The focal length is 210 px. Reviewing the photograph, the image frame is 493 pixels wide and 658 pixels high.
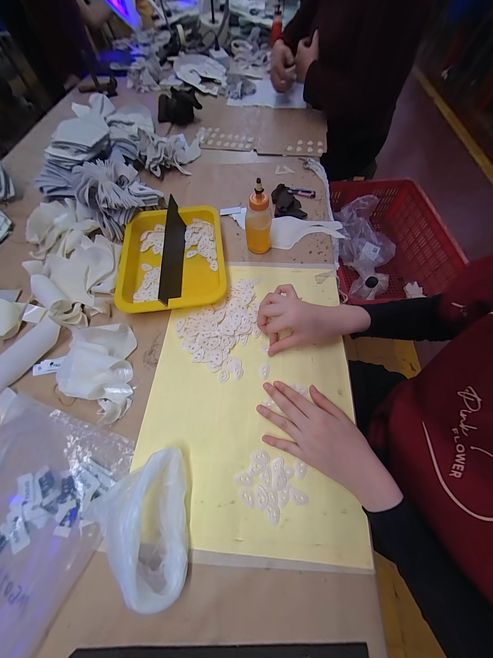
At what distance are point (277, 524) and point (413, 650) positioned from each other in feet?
3.195

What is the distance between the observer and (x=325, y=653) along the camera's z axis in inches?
8.56

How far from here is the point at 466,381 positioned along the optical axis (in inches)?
10.07

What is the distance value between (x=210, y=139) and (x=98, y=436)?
0.889 meters

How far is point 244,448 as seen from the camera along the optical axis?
1.009 ft

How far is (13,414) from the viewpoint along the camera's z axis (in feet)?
1.039

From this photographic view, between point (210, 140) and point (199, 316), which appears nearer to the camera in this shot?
point (199, 316)

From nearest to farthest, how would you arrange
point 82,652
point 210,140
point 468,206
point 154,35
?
point 82,652
point 210,140
point 154,35
point 468,206

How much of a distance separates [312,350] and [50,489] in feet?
1.380

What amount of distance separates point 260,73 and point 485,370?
1443mm

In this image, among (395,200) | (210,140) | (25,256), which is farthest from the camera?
(395,200)

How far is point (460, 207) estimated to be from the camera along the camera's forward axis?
1580 mm

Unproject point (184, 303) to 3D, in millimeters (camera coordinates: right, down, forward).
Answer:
(-106, -44, 367)

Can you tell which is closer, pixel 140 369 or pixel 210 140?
pixel 140 369

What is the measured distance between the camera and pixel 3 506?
0.906 ft

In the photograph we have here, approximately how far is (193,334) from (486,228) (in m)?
2.218

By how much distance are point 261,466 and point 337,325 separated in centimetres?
23.2

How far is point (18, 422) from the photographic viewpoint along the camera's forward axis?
0.311m

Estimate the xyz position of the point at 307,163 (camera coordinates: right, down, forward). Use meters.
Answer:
(0.162, -0.440, 0.572)

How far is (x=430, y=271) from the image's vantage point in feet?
2.591

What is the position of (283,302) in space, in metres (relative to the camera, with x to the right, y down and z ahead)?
(0.059, -0.042, 0.340)

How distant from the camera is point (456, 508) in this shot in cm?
20.5
